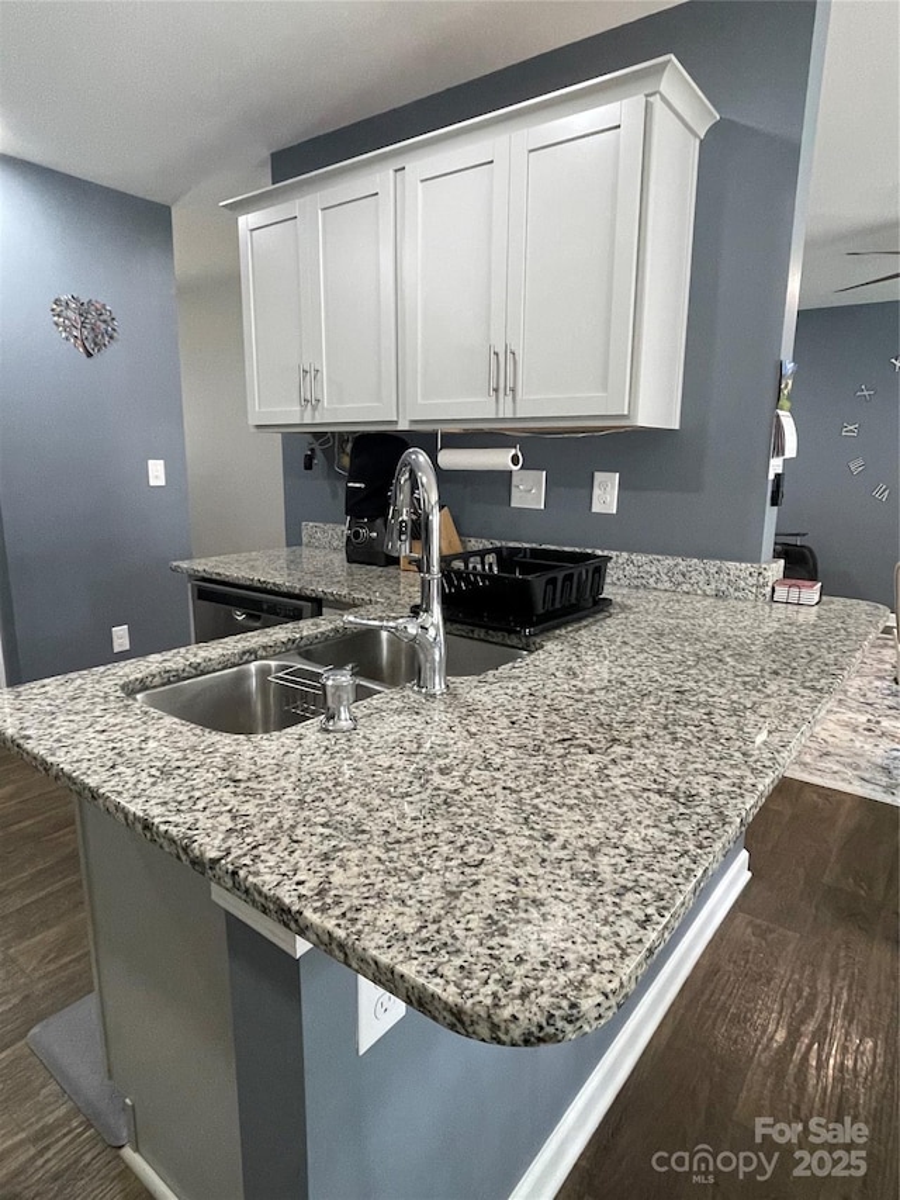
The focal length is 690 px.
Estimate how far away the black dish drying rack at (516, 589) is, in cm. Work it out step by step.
Edge pixels: (442, 589), (604, 589)
Actual span ≈ 38.6 cm
Span in the image = 604 - 442 = 162 px
Depth = focal length * actual span / span in the image = 690 * 38.6 / 162 = 164.4 cm
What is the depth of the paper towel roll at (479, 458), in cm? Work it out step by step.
Edge pixels: (436, 460), (523, 460)
Actual span ≈ 26.8 cm
Span in the image = 523 - 436 = 87 px
Depth = focal length * actual span / span in the image = 690 * 26.8 / 87 = 212.6 cm
